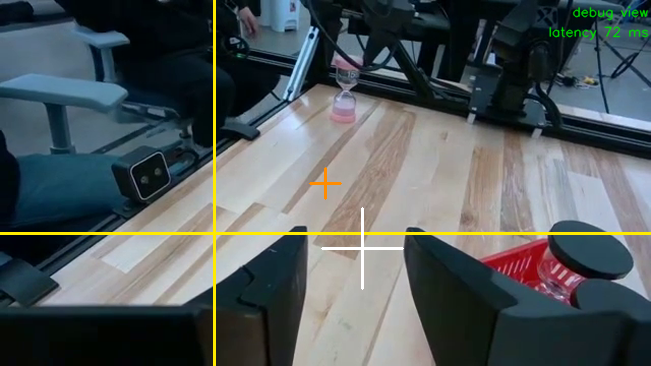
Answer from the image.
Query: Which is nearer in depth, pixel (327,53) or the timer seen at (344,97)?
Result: the timer seen at (344,97)
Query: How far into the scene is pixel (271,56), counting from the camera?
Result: about 29.0 inches
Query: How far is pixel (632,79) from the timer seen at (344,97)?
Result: about 171.3 inches
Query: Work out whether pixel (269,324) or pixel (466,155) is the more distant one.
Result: pixel (466,155)
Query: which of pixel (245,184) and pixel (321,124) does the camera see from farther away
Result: pixel (321,124)
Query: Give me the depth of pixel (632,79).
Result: about 133.8 inches
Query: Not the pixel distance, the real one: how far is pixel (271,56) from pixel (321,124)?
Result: about 11.5 inches
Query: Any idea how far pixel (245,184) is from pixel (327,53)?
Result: about 14.6 inches
